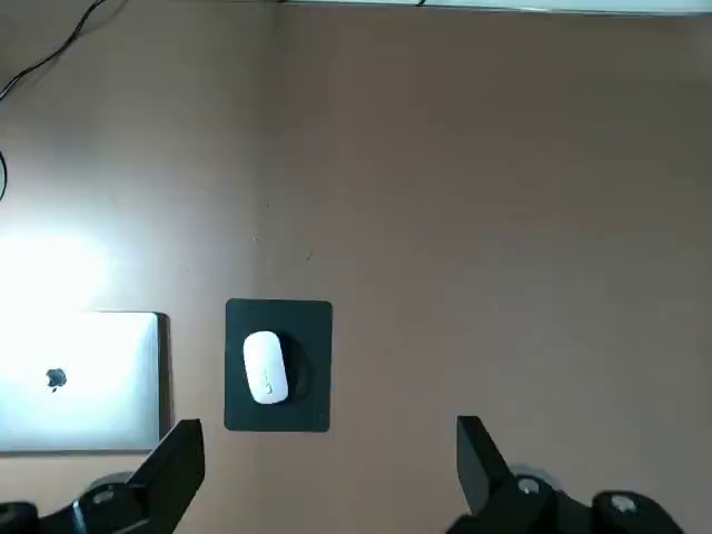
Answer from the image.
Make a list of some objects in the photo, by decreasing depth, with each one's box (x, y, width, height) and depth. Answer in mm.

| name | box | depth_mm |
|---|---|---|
| dark green mouse pad | [225, 299, 108, 133] | 667 |
| silver laptop | [0, 313, 161, 141] | 651 |
| white computer mouse | [244, 332, 44, 72] | 639 |

